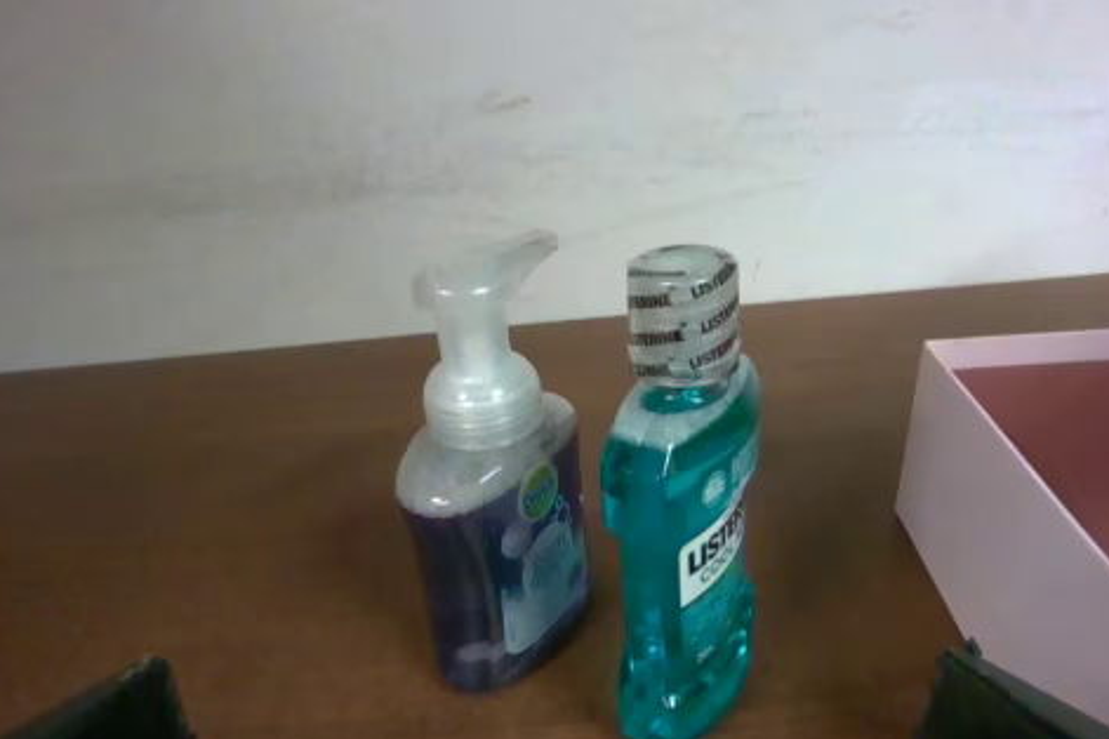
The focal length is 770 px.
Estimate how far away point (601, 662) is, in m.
0.315
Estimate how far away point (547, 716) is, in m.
0.294
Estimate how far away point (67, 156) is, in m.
0.561
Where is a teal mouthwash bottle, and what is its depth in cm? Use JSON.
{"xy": [684, 530], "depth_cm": 22.1}
